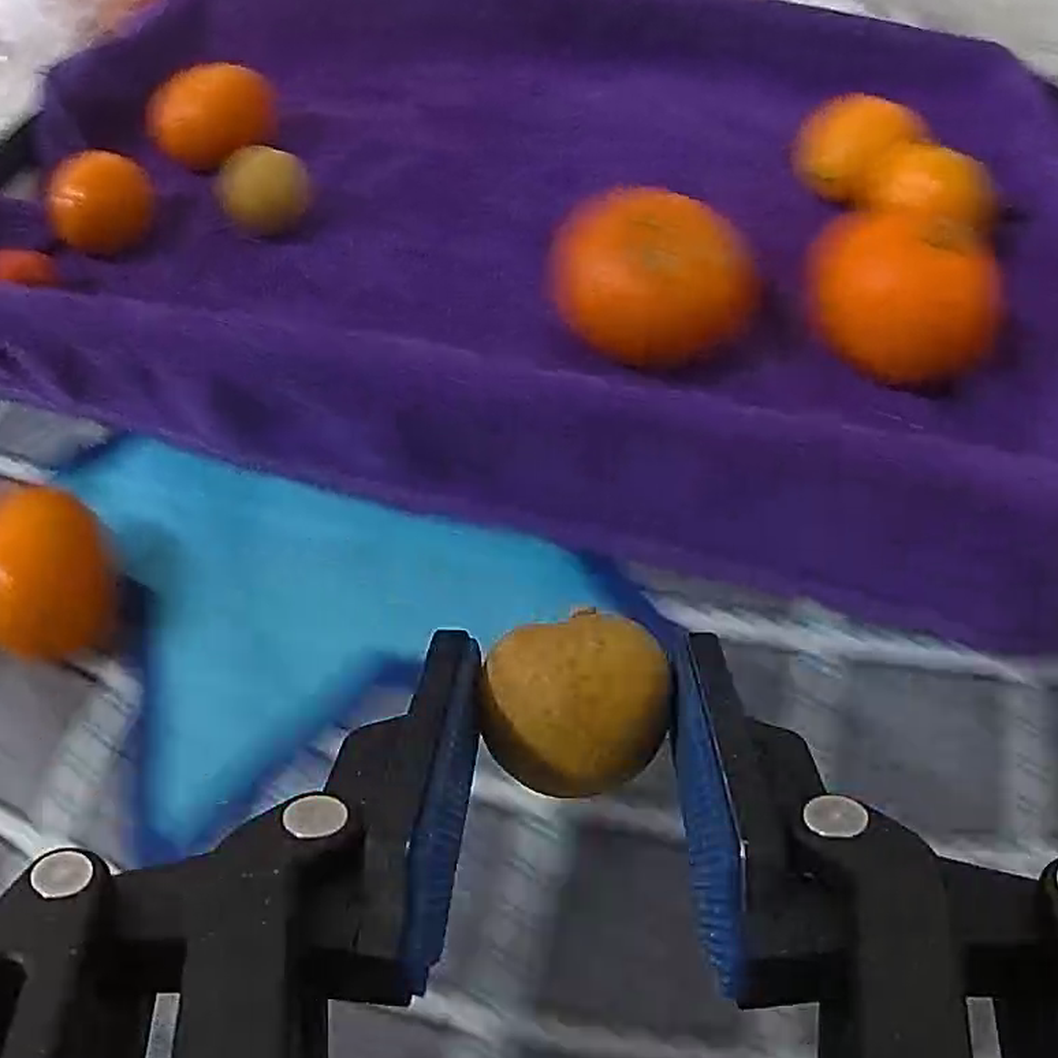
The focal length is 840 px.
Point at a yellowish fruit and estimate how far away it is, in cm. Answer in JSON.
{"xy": [574, 704], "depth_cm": 10.3}
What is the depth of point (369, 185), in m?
0.237
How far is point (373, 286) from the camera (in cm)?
20.7
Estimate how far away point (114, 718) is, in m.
0.136
